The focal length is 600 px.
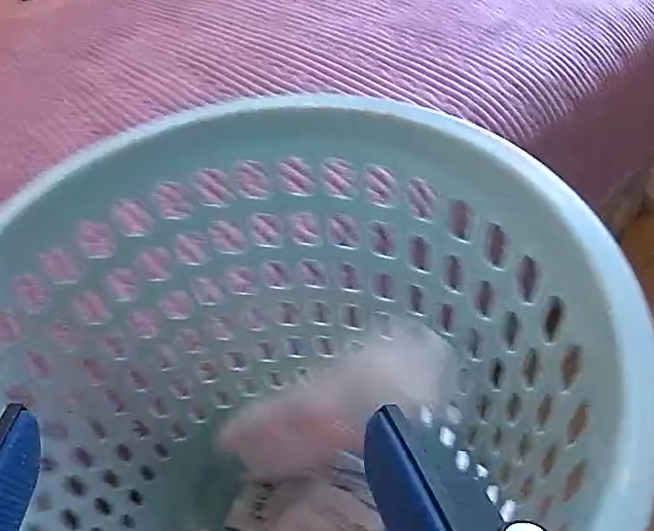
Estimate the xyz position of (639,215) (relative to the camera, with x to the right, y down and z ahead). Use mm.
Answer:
(624, -97, 1068)

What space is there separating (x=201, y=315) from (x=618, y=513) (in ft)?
0.776

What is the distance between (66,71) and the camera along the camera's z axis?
0.723 metres

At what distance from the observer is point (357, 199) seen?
0.879 feet

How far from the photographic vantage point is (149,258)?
0.281m

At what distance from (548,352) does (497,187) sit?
62 mm

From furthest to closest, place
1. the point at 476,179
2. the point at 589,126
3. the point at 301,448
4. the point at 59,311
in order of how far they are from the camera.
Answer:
the point at 589,126
the point at 301,448
the point at 59,311
the point at 476,179

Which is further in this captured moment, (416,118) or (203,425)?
(203,425)

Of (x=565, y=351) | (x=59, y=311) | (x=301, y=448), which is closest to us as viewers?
(x=565, y=351)

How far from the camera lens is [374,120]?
0.238m

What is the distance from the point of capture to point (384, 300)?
0.302 metres

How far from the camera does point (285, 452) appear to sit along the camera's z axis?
310mm

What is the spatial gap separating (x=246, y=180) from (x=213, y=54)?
1.503ft

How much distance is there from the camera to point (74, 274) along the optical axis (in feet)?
0.844

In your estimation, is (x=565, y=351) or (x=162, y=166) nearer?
(x=565, y=351)

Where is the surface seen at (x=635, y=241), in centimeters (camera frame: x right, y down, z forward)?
(59.3, -4.5, 103.3)

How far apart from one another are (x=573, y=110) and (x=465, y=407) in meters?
0.414

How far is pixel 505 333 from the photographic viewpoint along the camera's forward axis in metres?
0.237

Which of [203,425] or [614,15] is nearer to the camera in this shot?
[203,425]

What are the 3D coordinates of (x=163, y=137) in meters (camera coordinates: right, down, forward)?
(-0.070, -0.057, 0.252)

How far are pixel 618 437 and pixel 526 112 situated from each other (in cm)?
46.7

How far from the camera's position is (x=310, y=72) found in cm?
60.3

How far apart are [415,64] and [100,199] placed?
0.423m
